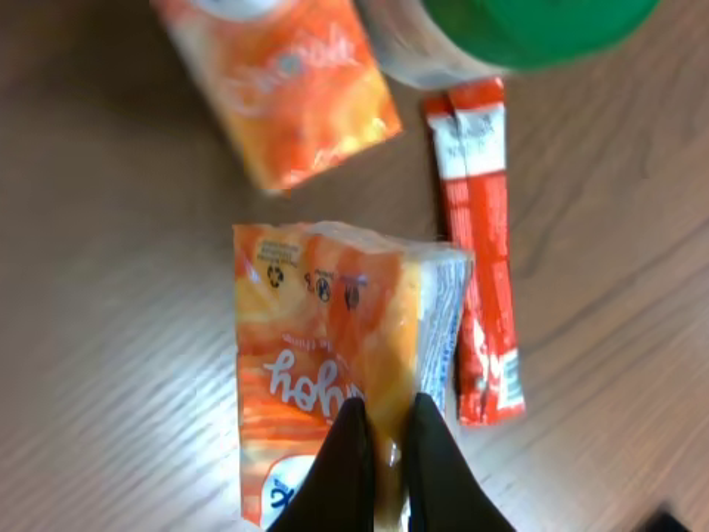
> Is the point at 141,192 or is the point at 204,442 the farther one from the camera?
the point at 204,442
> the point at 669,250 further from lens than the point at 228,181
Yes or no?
yes
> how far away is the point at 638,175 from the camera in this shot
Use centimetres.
22.6 centimetres
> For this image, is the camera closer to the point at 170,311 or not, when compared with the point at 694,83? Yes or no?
yes
